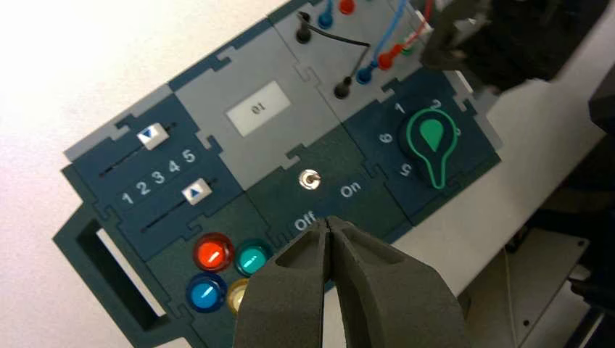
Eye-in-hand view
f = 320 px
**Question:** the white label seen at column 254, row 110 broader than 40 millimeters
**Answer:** no

